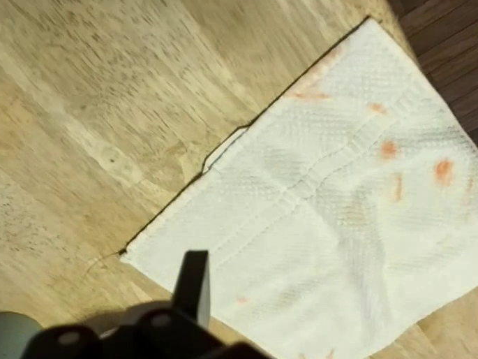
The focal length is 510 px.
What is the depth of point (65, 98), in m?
0.365
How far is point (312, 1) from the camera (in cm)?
33.2
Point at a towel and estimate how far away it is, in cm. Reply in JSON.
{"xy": [347, 210], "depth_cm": 42.2}
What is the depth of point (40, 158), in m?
0.392
